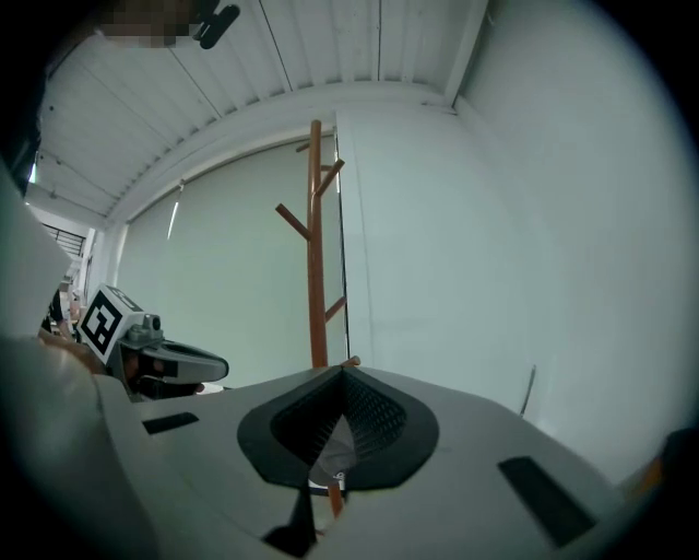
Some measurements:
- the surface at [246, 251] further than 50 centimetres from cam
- yes
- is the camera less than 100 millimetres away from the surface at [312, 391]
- yes
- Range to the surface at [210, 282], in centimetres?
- approximately 94.5 centimetres
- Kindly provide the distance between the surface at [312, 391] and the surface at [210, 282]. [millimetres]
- approximately 1291 millimetres
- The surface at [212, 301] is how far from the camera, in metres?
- approximately 0.926 metres
